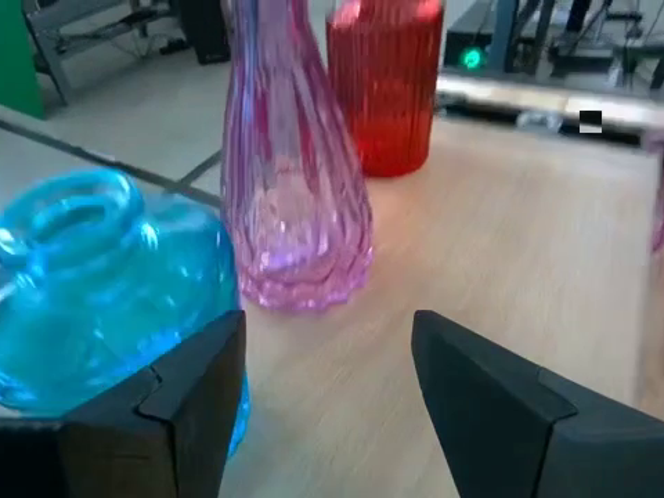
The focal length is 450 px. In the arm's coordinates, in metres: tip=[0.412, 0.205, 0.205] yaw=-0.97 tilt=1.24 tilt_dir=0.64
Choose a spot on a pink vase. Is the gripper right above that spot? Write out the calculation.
Pink vase: at (292, 195)
Going straight down, the gripper lands at: (347, 457)
Gap right in the image ≈ -0.012 m
Gap up in the image ≈ 0.076 m
Image right, in the arm's axes = (cos(yaw), sin(yaw)) = (cos(-0.97), sin(-0.97)) = (0.565, -0.825)
Image up, in the arm's axes = (-sin(yaw), cos(yaw)) = (0.825, 0.565)
Move = gap right × image right + gap up × image up = -0.012 × (0.565, -0.825) + 0.076 × (0.825, 0.565) = (0.056, 0.053) m
New position = tip + move = (0.412, 0.205) + (0.056, 0.053) = (0.468, 0.258) m
Length of the move = √(0.056² + 0.053²) = 0.077 m
Lined up (within 0.02 m)? 0.077 ≥ 0.02, so no
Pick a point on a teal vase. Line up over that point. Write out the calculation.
Teal vase: at (100, 311)
Going straight down, the gripper lands at: (347, 457)
Gap right in the image ≈ -0.051 m
Gap up in the image ≈ -0.005 m, after correcting for the viewing angle (in raw pixels, the point is above the landing spot)
Image right, in the arm's axes = (cos(yaw), sin(yaw)) = (cos(-0.97), sin(-0.97)) = (0.565, -0.825)
Image up, in the arm's axes = (-sin(yaw), cos(yaw)) = (0.825, 0.565)
Move = gap right × image right + gap up × image up = -0.051 × (0.565, -0.825) + (-0.005) × (0.825, 0.565) = (-0.033, 0.039) m
New position = tip + move = (0.412, 0.205) + (-0.033, 0.039) = (0.379, 0.244) m
Length of the move = √((-0.033)² + 0.039²) = 0.051 m
Already lined up (within 0.02 m)? 0.051 ≥ 0.02, so no
